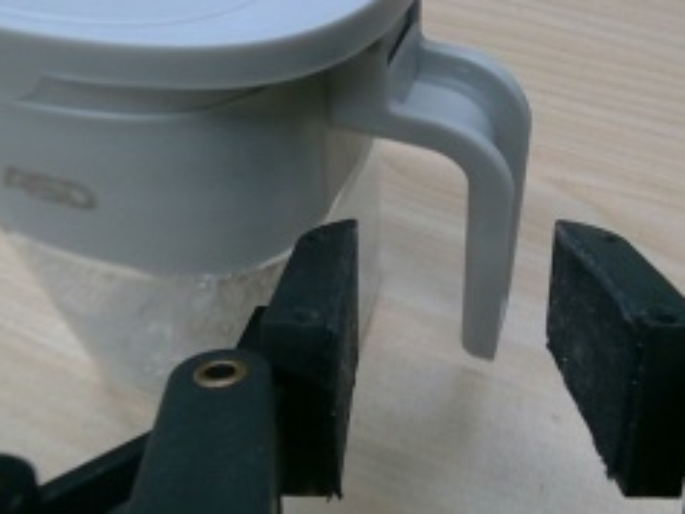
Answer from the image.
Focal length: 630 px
What's the 3D distance the spot at 342,345 to the spot at 50,148?
(a) 11.1 centimetres
(b) 5.3 centimetres
-> (b) 5.3 centimetres
Tell me the distance from the viewpoint to the spot at 119,166.
(a) 2.0 centimetres
(b) 4.4 centimetres
(c) 20.2 centimetres
(d) 9.4 centimetres
-> (d) 9.4 centimetres
is the spot at 50,148 closer than 7 centimetres to the camera
(a) Yes
(b) No
-> (b) No
Roughly how far is the spot at 128,116 from the spot at 44,96 in the actual scene?
-> 1.1 centimetres.
How far away from the viewer does the spot at 134,140 sit?
(a) 17.0 centimetres
(b) 9.0 centimetres
-> (b) 9.0 centimetres
For this image, determine the depth of the spot at 342,345.
(a) 7.8 centimetres
(b) 3.9 centimetres
-> (a) 7.8 centimetres
Find the depth of the spot at 44,96.
(a) 4.3 centimetres
(b) 8.6 centimetres
(c) 2.2 centimetres
-> (b) 8.6 centimetres
Checking: how far is the spot at 134,140 from the spot at 302,437?
(a) 3.1 centimetres
(b) 7.0 centimetres
(c) 10.4 centimetres
(d) 4.7 centimetres
-> (d) 4.7 centimetres
